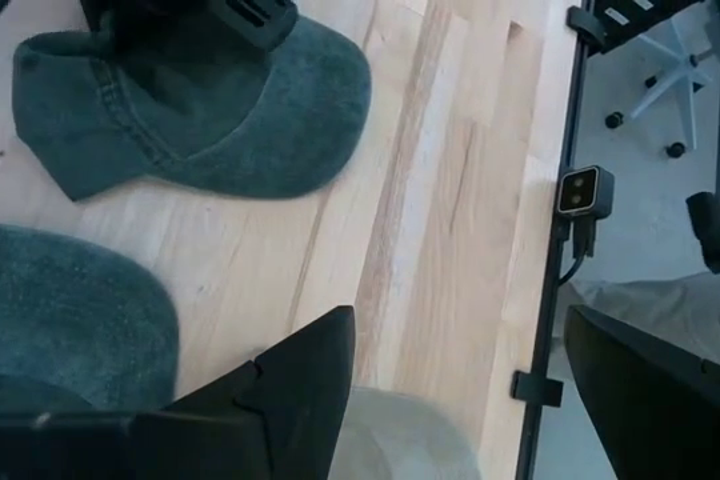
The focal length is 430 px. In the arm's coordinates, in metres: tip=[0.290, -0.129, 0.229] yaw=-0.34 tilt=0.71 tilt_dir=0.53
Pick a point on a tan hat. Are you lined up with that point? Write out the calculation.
Tan hat: at (403, 444)
Spot straight below the gripper: (275, 321)
Error right in the picture: about 0.084 m
Error up in the picture: about -0.086 m
Picture right, in the arm's axes = (cos(yaw), sin(yaw)) = (cos(-0.34), sin(-0.34)) = (0.943, -0.333)
Picture up, in the arm's axes = (-sin(yaw), cos(yaw)) = (0.333, 0.943)
Move = error right * picture right + error up * picture up = 0.084 * (0.943, -0.333) + (-0.086) * (0.333, 0.943) = (0.051, -0.109) m
Goal = tip + move = (0.290, -0.129) + (0.051, -0.109) = (0.341, -0.238) m
Distance to move = sqrt(0.051^2 + (-0.109)^2) = 0.120 m
Lined up (within 0.02 m)? 0.120 >= 0.02, so no
